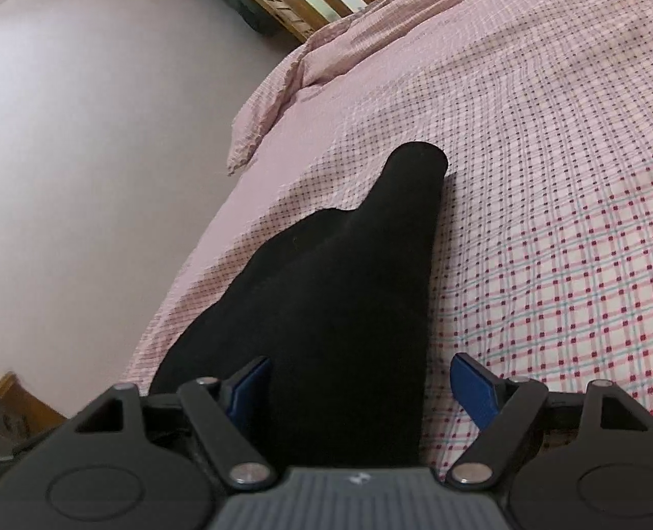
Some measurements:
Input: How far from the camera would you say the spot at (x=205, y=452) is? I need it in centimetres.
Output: 6.4
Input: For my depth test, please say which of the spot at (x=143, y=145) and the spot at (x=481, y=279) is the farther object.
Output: spot at (x=143, y=145)
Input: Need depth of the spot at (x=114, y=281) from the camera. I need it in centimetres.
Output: 152.4
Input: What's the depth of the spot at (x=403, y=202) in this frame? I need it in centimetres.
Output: 16.9
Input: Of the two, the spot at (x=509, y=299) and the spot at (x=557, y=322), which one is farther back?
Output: spot at (x=509, y=299)
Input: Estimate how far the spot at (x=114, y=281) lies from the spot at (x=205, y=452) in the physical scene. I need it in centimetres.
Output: 173.5
